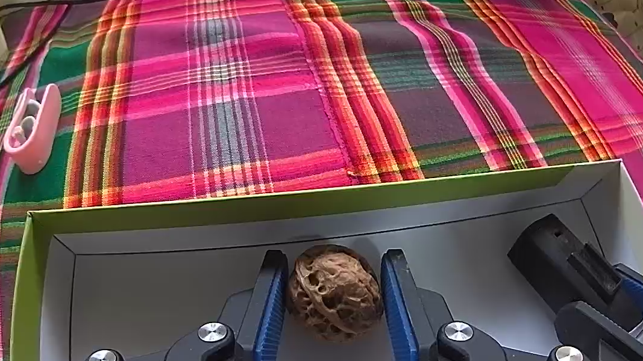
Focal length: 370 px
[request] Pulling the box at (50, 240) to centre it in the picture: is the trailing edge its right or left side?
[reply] left
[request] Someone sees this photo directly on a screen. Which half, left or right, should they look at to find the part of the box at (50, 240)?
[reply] left
